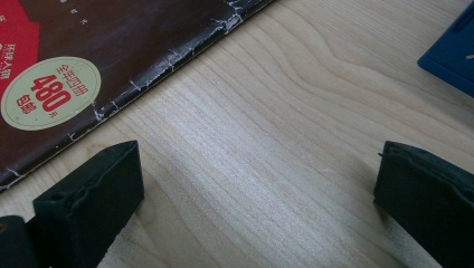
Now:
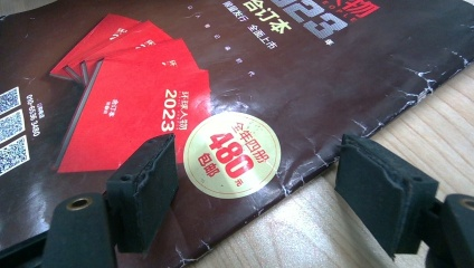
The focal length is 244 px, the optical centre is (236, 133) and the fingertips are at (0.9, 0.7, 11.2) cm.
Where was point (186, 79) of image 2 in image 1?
[14, 33]
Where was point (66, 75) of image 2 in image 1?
out of view
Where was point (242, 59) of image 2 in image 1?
[76, 10]
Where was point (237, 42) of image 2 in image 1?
out of view
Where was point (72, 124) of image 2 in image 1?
out of view
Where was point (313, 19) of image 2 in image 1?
out of view
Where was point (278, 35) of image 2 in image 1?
out of view
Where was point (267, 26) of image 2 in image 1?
out of view
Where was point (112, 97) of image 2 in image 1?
out of view
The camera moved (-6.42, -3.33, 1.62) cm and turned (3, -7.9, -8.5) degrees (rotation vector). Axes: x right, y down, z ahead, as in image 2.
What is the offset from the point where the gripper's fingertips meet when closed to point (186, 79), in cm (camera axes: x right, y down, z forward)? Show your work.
Same point in image 1: (14, 33)
Lens distortion: small
Without the rotation = (14, 33) rotated by (-3, 7.9, 8.5) degrees = (86, 31)
Parallax in x = 86 - 186 = -100 px
Pixels from centre = 86 - 236 = -150 px
Depth = (focal length · move right - pixels from centre · move ahead) / parallax = (244 · (-6.42) - (-150) · 1.62) / (-100) = (-1566.48 - (-243)) / (-100) = -1323.48 / (-100) = 13.2 cm
Right of the camera = (x - centre x) · depth / focal length = (186 - 236) · 13.2 / 244 = -2.7 cm
Down from the camera = (y - centre y) · depth / focal length = (79 - 133) · 13.2 / 244 = -2.9 cm
From the fingertips = (right, down, depth) - fingertips = (-2.7, -2.9, 13.2) - (0.9, 0.7, 11.2) = (-3.6, -3.6, 2.0) cm
If I closed now, would that point be between the fingertips? no
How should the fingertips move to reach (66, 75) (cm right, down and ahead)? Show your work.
Same point in image 1: out of view, so can't triangulate
Depth by eye ≈ 13.7 cm
Right of the camera ≈ -9.7 cm
Down from the camera ≈ -3.3 cm
From the fingertips = (right, down, depth) - fingertips = (-9.7, -3.3, 13.7) - (0.9, 0.7, 11.2) = (-10.6, -4.0, 2.5) cm
If I closed now, would that point be between the fingertips? no
